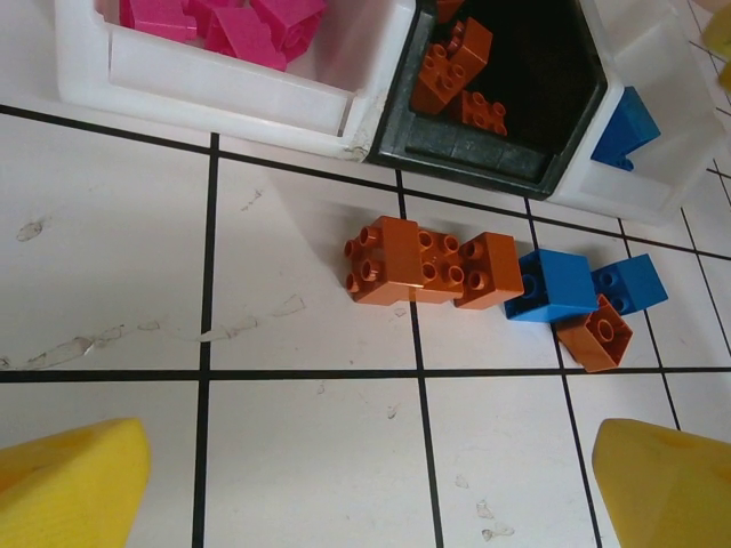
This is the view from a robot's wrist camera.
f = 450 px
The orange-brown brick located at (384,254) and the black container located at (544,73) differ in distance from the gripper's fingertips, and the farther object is the black container.
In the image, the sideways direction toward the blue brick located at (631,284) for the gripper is right.
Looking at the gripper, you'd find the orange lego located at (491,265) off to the right in this shot.
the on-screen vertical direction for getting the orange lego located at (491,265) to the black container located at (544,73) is up
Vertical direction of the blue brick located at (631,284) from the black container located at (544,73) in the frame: down
